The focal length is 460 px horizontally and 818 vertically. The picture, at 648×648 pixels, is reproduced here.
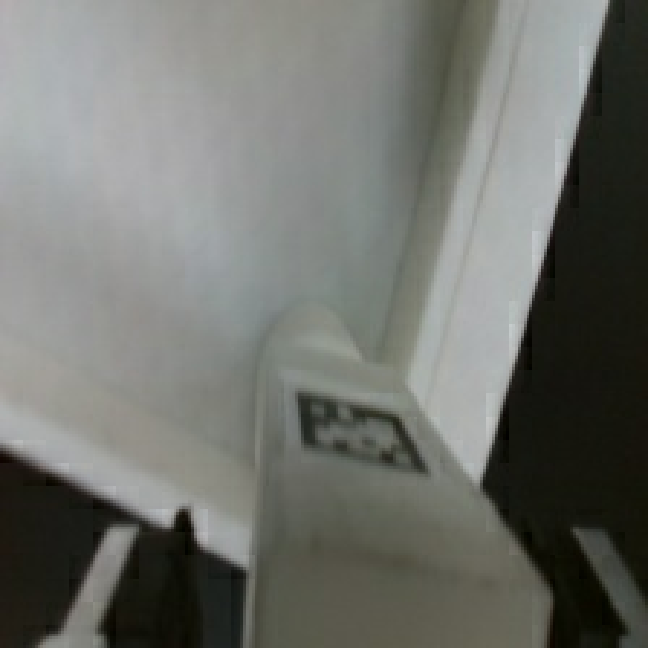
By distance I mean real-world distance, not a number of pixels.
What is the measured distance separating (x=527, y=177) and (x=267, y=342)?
0.257 ft

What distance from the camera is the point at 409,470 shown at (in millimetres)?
71

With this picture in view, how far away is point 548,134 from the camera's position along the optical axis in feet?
0.395

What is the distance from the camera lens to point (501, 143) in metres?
0.119

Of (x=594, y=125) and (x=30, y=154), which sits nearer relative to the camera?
(x=30, y=154)

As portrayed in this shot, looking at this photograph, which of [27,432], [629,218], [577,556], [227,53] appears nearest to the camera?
[577,556]

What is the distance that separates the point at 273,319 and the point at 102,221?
0.052m

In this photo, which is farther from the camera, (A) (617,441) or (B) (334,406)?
(A) (617,441)

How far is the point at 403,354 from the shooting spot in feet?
0.426

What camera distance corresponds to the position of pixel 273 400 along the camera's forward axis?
8.4 cm

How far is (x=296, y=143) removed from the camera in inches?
5.43

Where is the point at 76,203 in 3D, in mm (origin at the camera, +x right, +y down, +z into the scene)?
(-72, -18, 131)

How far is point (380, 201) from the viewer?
0.144 m

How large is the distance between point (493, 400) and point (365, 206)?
5.0cm

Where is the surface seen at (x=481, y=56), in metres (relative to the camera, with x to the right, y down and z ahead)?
(0.040, -0.038, 0.119)

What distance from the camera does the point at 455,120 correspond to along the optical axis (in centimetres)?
12.8

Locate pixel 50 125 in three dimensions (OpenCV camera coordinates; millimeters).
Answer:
(-77, -30, 128)

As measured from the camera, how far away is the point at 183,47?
0.130 meters

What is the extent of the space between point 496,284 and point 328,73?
59 millimetres

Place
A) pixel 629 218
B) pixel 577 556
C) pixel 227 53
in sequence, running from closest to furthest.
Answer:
1. pixel 577 556
2. pixel 227 53
3. pixel 629 218

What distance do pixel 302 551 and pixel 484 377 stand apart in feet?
0.300

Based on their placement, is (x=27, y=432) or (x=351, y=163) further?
(x=351, y=163)

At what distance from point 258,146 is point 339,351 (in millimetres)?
44
